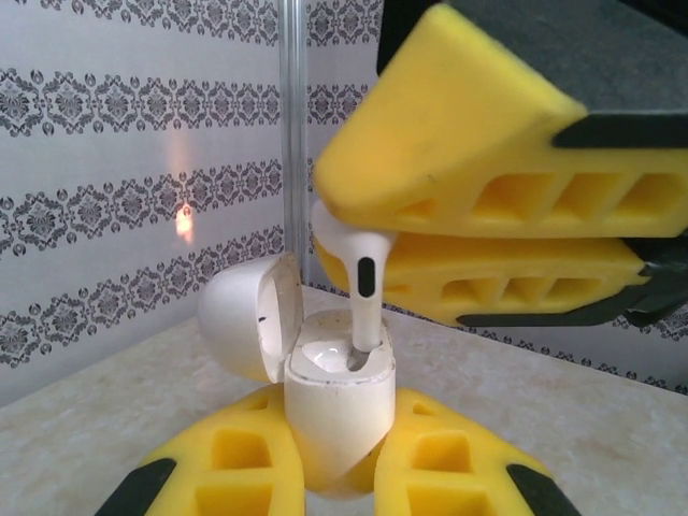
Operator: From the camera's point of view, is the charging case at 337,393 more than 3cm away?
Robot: Yes
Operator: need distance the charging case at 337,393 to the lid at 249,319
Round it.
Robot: Approximately 2cm
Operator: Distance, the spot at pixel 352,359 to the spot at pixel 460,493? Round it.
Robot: Approximately 3cm
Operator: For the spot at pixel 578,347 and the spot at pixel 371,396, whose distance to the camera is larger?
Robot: The spot at pixel 578,347
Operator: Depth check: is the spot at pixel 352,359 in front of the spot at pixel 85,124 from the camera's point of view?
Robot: Yes
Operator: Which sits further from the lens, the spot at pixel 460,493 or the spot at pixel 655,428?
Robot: The spot at pixel 655,428
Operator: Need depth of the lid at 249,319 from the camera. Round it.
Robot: Approximately 7cm
